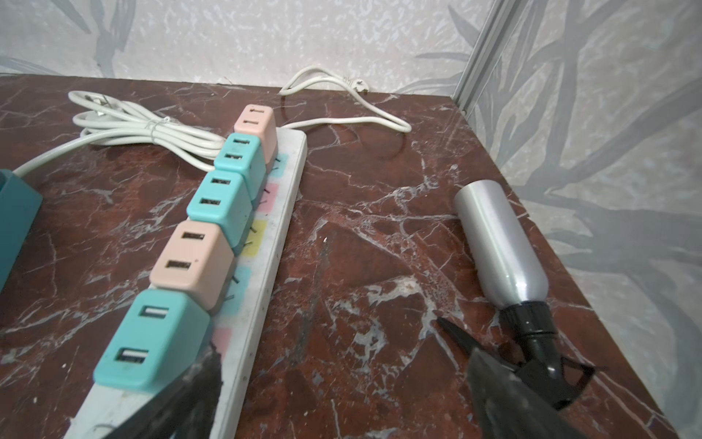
The lateral move that lines the hand up with the teal USB charger plug at (x=240, y=157) is 7 cm left.
The lateral move that lines the hand up with the white power strip at (x=108, y=407) is 12 cm left.
The lateral move that lines the hand up with the silver cylinder at (x=510, y=270) is 14 cm right.
Going by the hand-eye camera, the hand must shift toward the white power strip at (x=108, y=407) down.
The teal USB charger plug at (x=240, y=157) lies ahead of the gripper tips, along the gripper axis, by 13 cm.
The distance between the lens and the white power strip at (x=108, y=407) is 13 cm.
The silver cylinder at (x=510, y=270) lies ahead of the gripper tips, along the gripper axis, by 10 cm.
